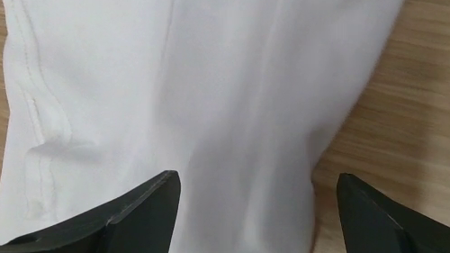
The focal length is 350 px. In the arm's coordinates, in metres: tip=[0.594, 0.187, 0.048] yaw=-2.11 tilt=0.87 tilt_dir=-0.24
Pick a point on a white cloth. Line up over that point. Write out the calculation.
White cloth: pixel (208, 51)
Going straight down, the gripper lands at: (267, 176)
Error right in the picture ≈ -0.029 m
Error up in the picture ≈ 0.058 m
Picture right, in the arm's axes = (cos(yaw), sin(yaw)) = (cos(-2.11), sin(-2.11)) = (-0.513, -0.858)
Picture up, in the arm's axes = (-sin(yaw), cos(yaw)) = (0.858, -0.513)
Move = error right · picture right + error up · picture up = -0.029 · (-0.513, -0.858) + 0.058 · (0.858, -0.513) = (0.065, -0.005) m
Target = tip + move = (0.594, 0.187) + (0.065, -0.005) = (0.659, 0.182) m
Distance to move = √(0.065² + (-0.005)²) = 0.065 m
Lined up to begin with (within 0.02 m)? 0.065 ≥ 0.02, so no
